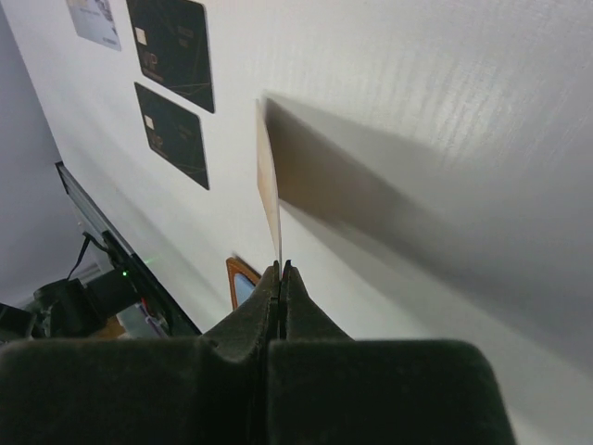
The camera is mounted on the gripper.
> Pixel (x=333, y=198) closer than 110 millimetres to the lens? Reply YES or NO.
NO
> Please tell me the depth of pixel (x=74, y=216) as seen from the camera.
Estimated at 75.6 centimetres.
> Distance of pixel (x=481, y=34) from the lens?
Approximately 9.4 centimetres.
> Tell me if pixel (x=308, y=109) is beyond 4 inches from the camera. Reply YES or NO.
YES
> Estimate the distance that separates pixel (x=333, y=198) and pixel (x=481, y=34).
Estimated: 8.5 centimetres.
